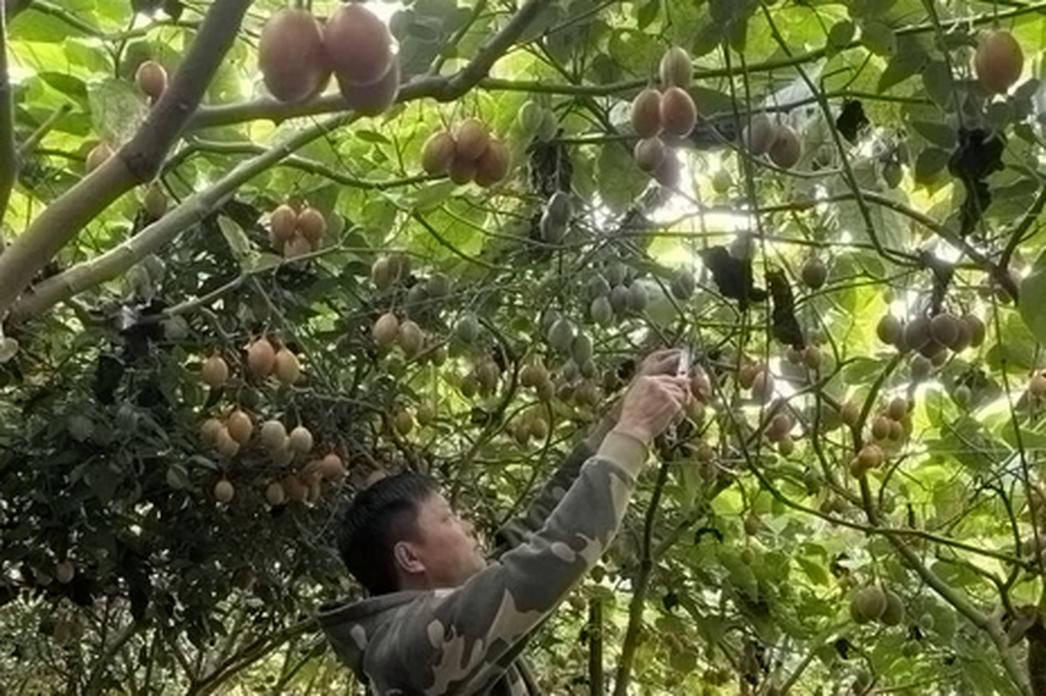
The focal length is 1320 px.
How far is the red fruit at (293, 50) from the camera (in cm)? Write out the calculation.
Opposite edges: (292, 8), (292, 105)
Actual size ≈ 7.8 cm
Size in the image = 105 - 8 = 97 px
Distance from the camera = focal length · actual size / size in the image = 1320 · 7.8 / 97 = 106.1 cm
